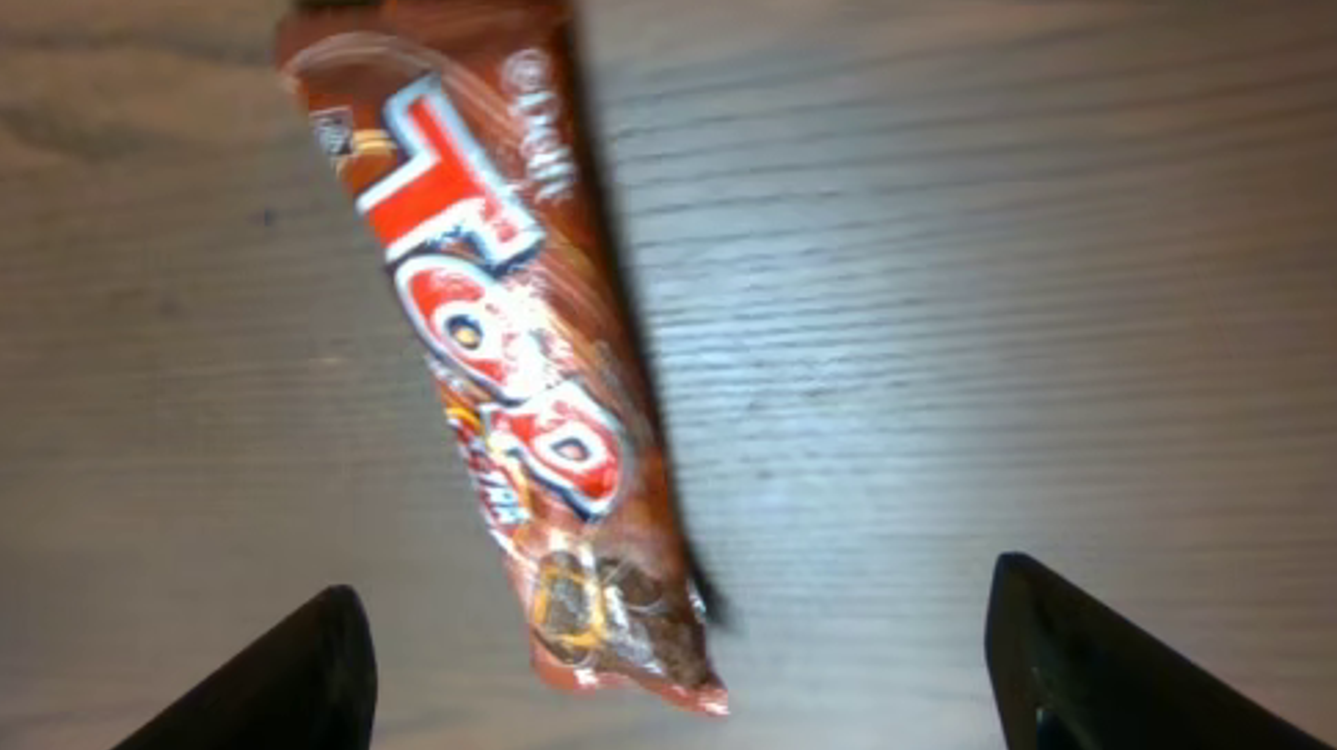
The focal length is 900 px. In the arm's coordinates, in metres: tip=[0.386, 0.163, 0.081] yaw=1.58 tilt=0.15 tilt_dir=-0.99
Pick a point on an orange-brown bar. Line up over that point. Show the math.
Orange-brown bar: pixel (425, 64)
Spot straight below the gripper: (715, 273)
Offset right in the picture ≈ -0.048 m
Offset up in the picture ≈ 0.042 m
Picture right, in the arm's axes = (cos(yaw), sin(yaw)) = (cos(1.58), sin(1.58)) = (-0.009, 1.000)
Picture up, in the arm's axes = (-sin(yaw), cos(yaw)) = (-1.000, -0.009)
Move = offset right × picture right + offset up × picture up = -0.048 × (-0.009, 1.000) + 0.042 × (-1.000, -0.009) = (-0.042, -0.048) m
Target = tip + move = (0.386, 0.163) + (-0.042, -0.048) = (0.344, 0.115) m
Distance to move = √((-0.042)² + (-0.048)²) = 0.064 m
Lined up before the move (within 0.02 m)? 0.064 ≥ 0.02, so no
